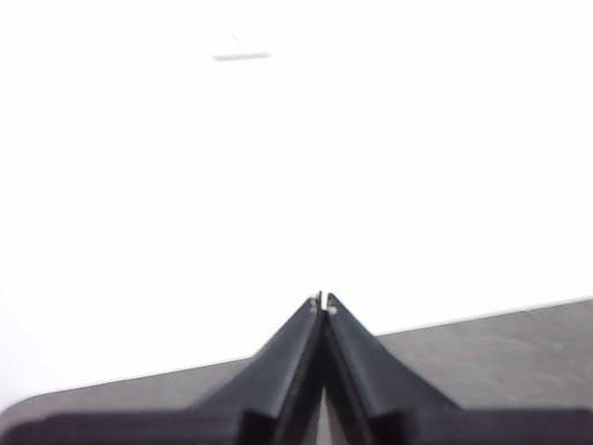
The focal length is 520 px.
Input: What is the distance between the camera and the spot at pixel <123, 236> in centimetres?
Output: Depth: 76.4cm.
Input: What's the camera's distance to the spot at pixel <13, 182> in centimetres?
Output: I'd estimate 72.9cm.
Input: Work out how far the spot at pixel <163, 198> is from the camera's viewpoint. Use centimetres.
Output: Estimated at 75.8cm.
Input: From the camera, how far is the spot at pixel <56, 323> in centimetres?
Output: 78.3cm.
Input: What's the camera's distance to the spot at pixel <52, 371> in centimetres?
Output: That's 80.3cm.
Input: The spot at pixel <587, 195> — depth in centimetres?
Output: About 84.7cm from the camera.
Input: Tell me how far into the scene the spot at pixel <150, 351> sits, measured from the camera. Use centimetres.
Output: Roughly 81.9cm.
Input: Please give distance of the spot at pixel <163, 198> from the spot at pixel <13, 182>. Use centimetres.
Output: That's roughly 19.6cm.
